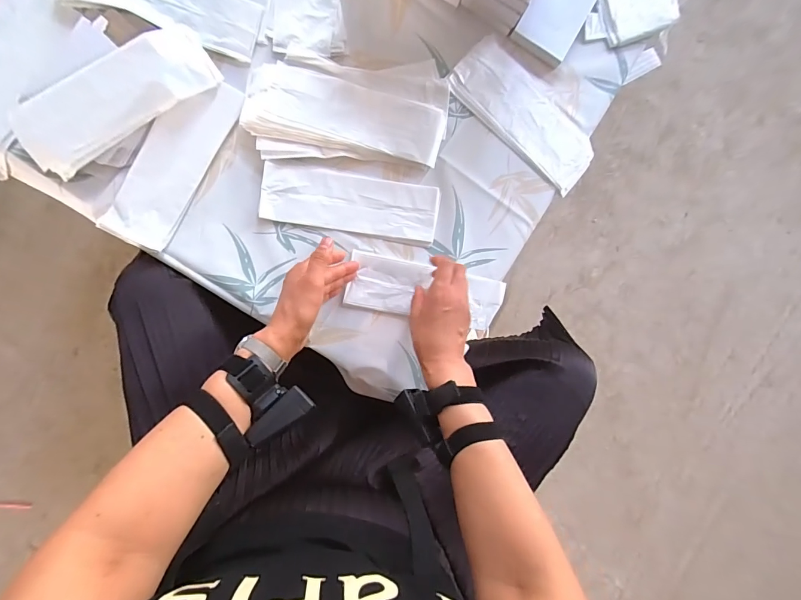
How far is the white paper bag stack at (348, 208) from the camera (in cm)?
56.1
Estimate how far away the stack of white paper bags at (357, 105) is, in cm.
54.6
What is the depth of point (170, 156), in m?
0.52
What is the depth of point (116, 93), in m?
0.49
